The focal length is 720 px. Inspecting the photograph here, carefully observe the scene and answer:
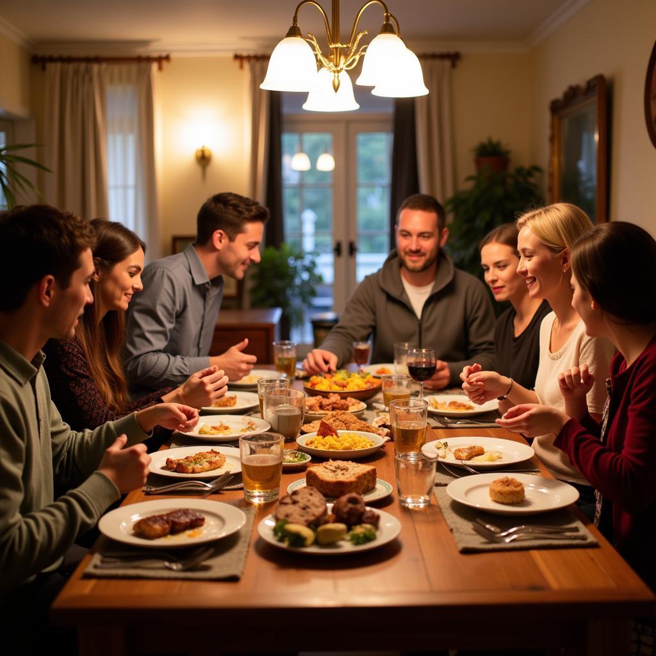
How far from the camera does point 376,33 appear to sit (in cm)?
607

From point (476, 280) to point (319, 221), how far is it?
405 centimetres

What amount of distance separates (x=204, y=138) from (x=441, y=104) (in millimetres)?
2177

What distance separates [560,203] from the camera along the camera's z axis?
230cm

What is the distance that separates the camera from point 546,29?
5906mm

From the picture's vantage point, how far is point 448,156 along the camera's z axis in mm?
6547

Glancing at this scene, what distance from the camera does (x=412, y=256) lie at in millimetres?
3414

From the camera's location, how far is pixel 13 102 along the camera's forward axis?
6223 millimetres

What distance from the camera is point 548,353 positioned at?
86.9 inches

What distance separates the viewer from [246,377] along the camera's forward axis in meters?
2.79

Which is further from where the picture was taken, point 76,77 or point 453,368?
point 76,77

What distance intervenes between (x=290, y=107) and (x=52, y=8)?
229 cm

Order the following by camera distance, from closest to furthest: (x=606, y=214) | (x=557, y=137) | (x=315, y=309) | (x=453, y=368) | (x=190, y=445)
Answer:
(x=190, y=445) → (x=453, y=368) → (x=606, y=214) → (x=557, y=137) → (x=315, y=309)

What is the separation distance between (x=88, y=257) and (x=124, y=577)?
0.64 metres

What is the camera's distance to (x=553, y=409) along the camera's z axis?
63.2 inches

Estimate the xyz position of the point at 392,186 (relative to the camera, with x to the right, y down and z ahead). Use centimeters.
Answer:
(61, -134, 686)

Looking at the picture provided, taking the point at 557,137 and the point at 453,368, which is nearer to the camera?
the point at 453,368

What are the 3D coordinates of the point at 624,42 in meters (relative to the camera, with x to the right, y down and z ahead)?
(1.82, -1.75, 4.43)

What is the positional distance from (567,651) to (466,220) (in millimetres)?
4936

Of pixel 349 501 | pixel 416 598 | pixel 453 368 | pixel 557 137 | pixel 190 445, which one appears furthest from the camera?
pixel 557 137

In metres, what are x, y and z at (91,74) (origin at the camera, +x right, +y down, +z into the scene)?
(-2.14, -2.29, 6.54)

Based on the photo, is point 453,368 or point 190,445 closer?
point 190,445

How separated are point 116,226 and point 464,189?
15.7 ft
